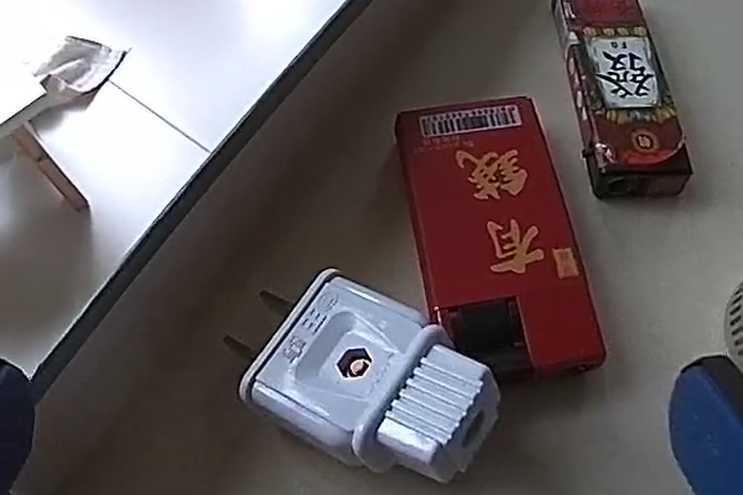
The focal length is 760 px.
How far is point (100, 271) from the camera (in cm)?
77.4
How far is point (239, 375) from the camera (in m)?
0.154
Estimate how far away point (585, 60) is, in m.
0.187
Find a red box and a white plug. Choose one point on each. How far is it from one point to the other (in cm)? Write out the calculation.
Red box: at (489, 217), depth ≈ 16.1 cm
White plug: at (352, 373), depth ≈ 13.2 cm
Difference across the image ≈ 3.9 cm
Depth difference = 16.1 - 13.2 = 2.9 cm
Straight-line distance = √(difference across the image² + depth difference²) = √(3.9² + 2.9²) = 4.9 cm
